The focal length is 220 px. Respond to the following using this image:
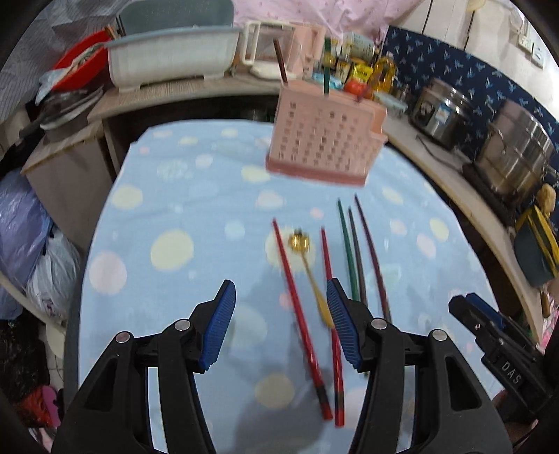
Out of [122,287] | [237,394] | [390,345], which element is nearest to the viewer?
[390,345]

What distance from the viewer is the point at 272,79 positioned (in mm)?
589

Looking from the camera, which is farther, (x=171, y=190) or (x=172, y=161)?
(x=172, y=161)

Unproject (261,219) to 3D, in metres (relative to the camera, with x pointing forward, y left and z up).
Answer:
(0.277, 0.023, 0.010)

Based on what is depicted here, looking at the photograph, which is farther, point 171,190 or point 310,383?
point 171,190

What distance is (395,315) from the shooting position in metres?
0.217

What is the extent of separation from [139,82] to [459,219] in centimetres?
96.5

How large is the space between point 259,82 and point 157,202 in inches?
19.98

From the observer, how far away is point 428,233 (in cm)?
33.0

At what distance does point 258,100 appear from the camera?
621 mm

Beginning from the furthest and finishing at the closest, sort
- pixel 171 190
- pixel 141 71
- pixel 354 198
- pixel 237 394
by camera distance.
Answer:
1. pixel 141 71
2. pixel 354 198
3. pixel 171 190
4. pixel 237 394

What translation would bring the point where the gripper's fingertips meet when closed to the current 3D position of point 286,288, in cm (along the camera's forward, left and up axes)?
(9.0, -0.7, -3.0)

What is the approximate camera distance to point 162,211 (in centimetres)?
25.1

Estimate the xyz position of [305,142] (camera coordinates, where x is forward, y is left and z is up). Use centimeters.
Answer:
(30.6, -3.8, 12.8)

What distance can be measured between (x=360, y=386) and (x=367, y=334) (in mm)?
151

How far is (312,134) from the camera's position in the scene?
296 mm

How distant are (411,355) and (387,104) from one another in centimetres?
90.1

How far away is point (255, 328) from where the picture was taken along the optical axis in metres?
0.187

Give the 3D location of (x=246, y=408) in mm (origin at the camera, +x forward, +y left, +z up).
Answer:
(134, 29, -156)

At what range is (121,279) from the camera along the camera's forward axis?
180 mm

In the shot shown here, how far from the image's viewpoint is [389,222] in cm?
32.4

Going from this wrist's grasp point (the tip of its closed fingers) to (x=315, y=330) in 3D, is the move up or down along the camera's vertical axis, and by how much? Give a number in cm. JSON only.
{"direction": "down", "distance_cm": 6.8}

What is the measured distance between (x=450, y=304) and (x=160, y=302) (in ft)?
0.882

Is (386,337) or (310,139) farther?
(310,139)

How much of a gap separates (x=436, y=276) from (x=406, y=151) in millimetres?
400

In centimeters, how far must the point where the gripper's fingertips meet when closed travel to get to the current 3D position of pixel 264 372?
10.0

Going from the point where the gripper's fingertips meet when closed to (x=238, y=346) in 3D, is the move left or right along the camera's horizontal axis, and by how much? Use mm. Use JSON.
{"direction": "left", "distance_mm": 38}
